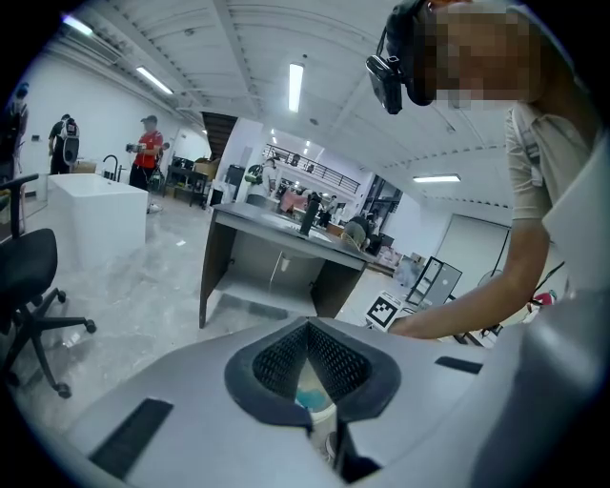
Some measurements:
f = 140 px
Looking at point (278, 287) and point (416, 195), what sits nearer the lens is point (278, 287).
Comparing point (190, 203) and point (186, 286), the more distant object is point (190, 203).
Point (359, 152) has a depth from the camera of 3.28 m.
